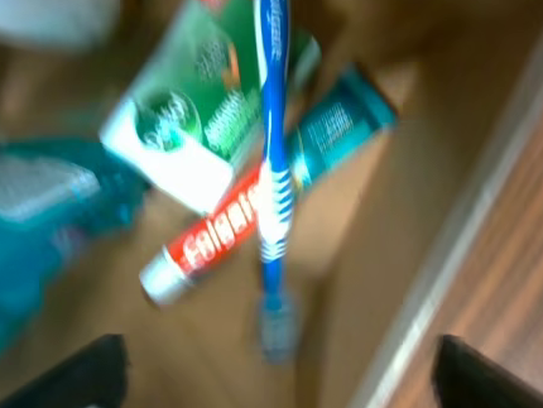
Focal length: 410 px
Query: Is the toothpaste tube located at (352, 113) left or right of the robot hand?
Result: right
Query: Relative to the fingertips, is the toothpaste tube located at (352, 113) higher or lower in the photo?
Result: higher
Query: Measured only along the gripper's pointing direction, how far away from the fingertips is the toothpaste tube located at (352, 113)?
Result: about 0.119 m
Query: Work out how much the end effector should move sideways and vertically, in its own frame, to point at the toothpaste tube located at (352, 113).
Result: 0.033 m right, 0.029 m up
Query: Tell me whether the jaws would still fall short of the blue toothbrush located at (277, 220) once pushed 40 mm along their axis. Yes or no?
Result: yes
